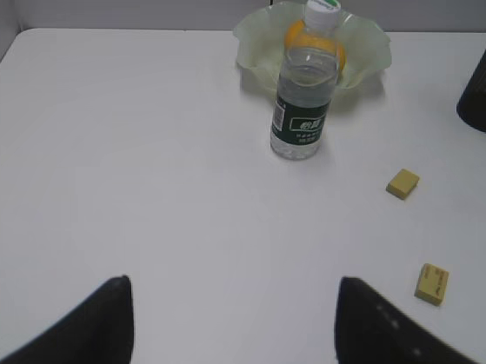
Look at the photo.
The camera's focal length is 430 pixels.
Gripper vs the bottle at pixel x=309, y=71 in the camera picture: move up or move down to point straight at it? up
Ignoring left-right and up-down, how far ahead of the fingers along the approach axis is the small yellow eraser at pixel x=433, y=280? 23.2 centimeters
Along the gripper's pointing direction, how far is the fingertip plane from the bottle at pixel x=309, y=71? 33.5 centimeters
Should the hand be moved left or right to match up with the small yellow eraser at pixel x=433, y=280? right
